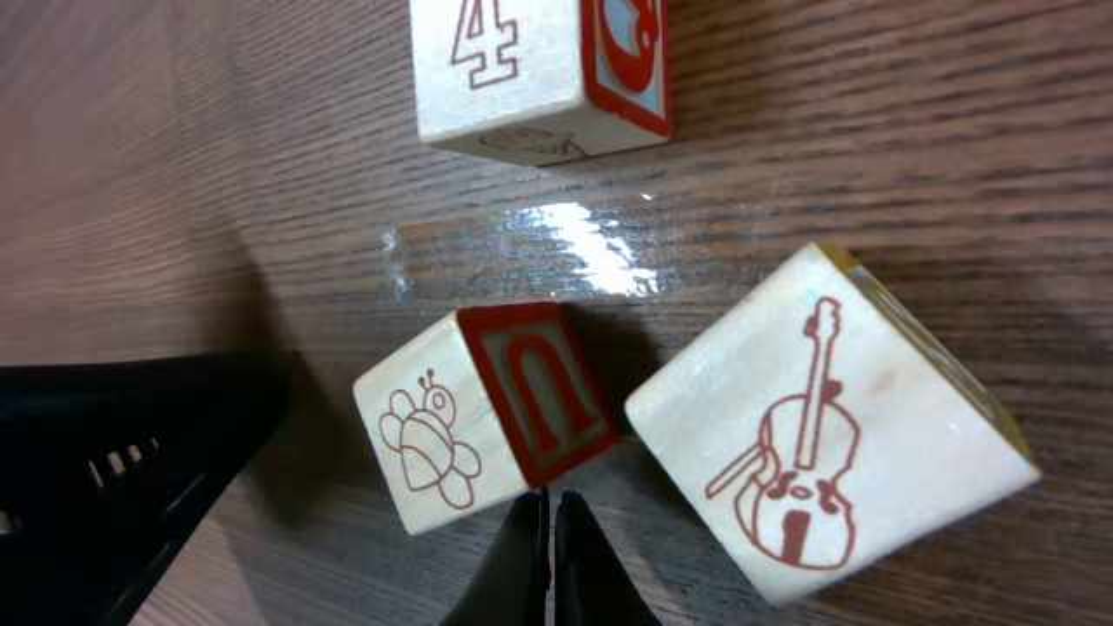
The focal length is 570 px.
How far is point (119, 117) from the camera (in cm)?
21.8
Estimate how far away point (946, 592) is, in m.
0.078
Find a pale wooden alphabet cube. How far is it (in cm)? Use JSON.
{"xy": [480, 400], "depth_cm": 8.3}
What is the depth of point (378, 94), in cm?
13.5
